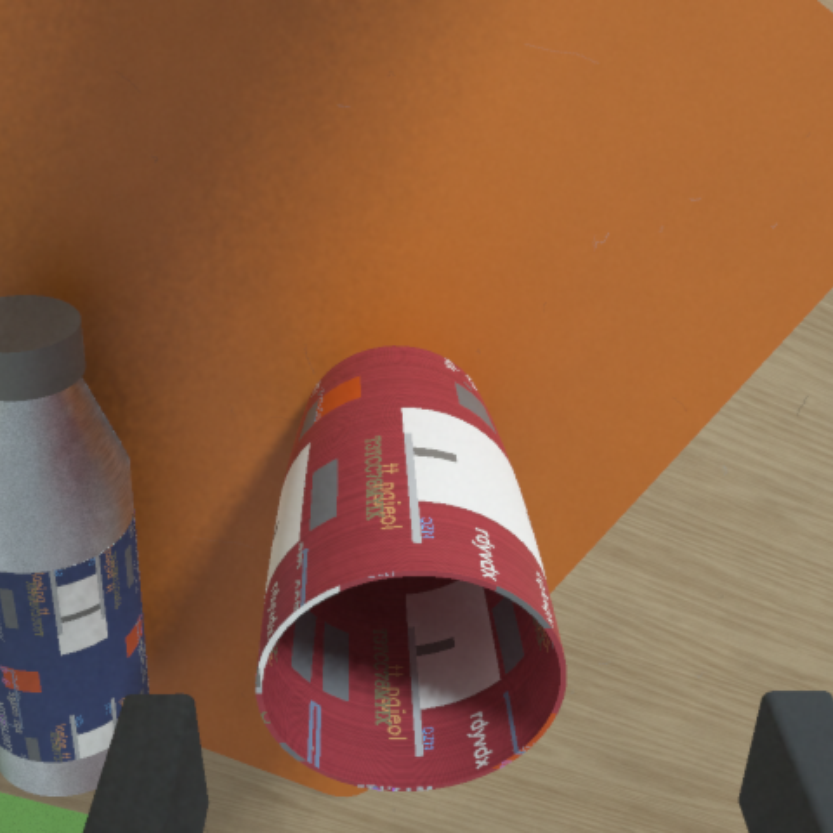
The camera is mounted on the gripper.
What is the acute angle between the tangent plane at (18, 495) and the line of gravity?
Approx. 69 degrees
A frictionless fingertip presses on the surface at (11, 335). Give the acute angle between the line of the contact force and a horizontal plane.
Approx. 0 degrees
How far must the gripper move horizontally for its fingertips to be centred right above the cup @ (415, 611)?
Approx. 5 cm
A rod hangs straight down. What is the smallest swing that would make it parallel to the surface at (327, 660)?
Approx. 2 degrees
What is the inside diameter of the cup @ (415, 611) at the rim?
Approx. 6 cm
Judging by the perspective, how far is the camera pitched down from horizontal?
Approx. 58 degrees
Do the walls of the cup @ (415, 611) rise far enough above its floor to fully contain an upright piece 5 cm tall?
Yes
